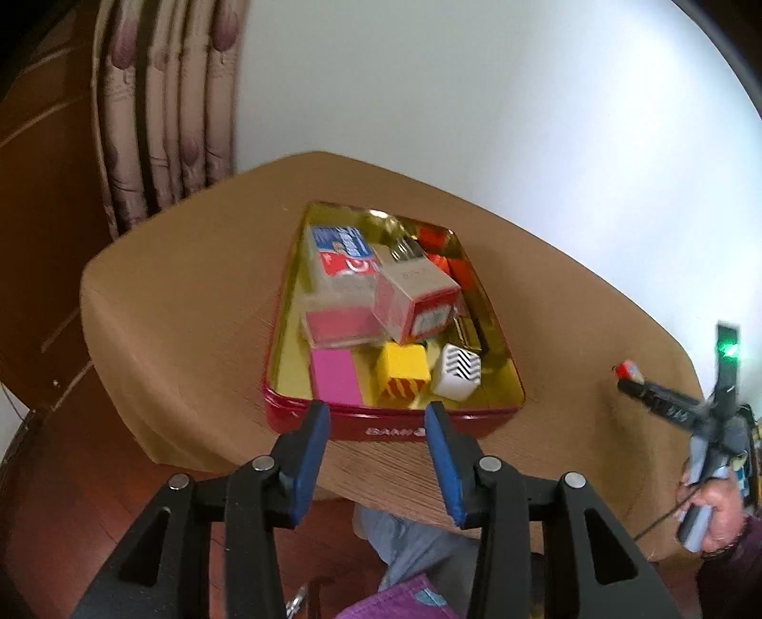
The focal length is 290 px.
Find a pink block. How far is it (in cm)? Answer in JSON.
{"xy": [334, 376], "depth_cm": 19.2}
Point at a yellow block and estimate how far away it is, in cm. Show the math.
Position in the image: (403, 374)
Edge pixels: (400, 399), (405, 345)
Size in pixels = √((405 - 400)² + (399 - 345)²) = 54 px
Real size ≈ 3.9 cm
Depth = focal length · real size / size in pixels = 290 · 3.9 / 54 = 20.9 cm
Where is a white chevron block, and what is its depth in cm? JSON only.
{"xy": [457, 372], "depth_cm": 21.0}
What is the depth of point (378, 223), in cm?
30.9
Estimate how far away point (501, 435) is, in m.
0.226
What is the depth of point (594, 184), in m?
0.408
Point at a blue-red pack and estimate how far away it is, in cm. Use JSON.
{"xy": [341, 250], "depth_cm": 25.7}
